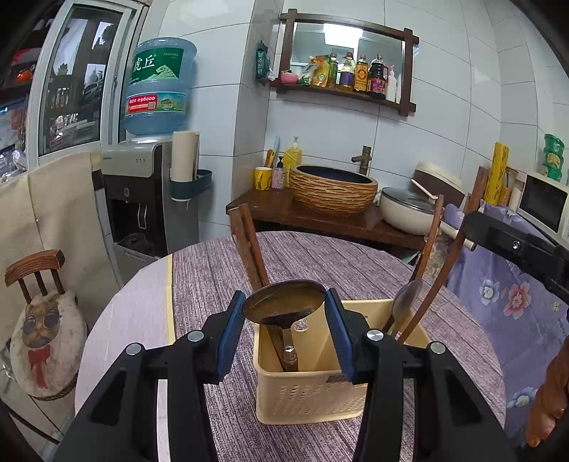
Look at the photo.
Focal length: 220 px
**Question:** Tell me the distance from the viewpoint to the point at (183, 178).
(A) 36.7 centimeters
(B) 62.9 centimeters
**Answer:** B

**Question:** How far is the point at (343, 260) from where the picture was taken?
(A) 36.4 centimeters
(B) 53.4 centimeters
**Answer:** B

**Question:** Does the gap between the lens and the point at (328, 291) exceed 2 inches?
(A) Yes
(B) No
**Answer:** A

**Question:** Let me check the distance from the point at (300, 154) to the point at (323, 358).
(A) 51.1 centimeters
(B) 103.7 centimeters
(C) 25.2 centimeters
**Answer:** B

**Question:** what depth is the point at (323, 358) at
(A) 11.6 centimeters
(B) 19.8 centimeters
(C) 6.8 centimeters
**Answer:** B

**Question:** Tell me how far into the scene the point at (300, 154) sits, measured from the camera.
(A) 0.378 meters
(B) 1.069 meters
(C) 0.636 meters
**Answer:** B

